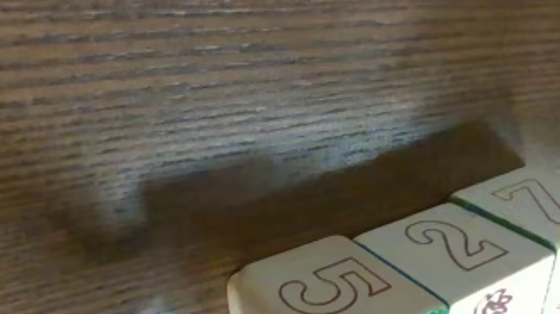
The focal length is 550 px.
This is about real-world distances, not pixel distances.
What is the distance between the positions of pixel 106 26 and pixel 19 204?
0.098 ft

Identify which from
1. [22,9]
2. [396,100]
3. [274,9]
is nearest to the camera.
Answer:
[22,9]

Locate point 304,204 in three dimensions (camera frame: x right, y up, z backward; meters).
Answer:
(0.005, -0.010, -0.112)

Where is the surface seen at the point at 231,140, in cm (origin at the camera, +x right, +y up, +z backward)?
(-0.9, 0.3, -9.9)

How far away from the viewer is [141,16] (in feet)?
0.276

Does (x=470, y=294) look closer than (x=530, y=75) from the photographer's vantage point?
Yes

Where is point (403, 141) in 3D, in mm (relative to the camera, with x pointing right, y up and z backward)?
(27, 3, -122)

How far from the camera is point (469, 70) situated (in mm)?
126

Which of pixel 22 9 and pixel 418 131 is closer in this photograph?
pixel 22 9

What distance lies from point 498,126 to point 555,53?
23mm

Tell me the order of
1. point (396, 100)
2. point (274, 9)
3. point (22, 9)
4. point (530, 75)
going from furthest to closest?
point (530, 75), point (396, 100), point (274, 9), point (22, 9)

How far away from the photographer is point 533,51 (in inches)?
5.37

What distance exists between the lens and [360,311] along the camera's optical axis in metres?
0.094

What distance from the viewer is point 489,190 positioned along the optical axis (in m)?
0.135

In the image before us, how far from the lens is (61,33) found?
7.9 cm

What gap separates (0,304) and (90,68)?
40 mm

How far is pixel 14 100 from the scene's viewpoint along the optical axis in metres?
0.078

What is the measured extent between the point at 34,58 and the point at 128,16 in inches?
0.58

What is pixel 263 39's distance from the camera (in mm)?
97

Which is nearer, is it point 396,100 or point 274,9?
point 274,9

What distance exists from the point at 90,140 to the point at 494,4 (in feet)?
0.296

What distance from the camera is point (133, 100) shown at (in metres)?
0.087

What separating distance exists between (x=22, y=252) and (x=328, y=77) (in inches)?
2.43
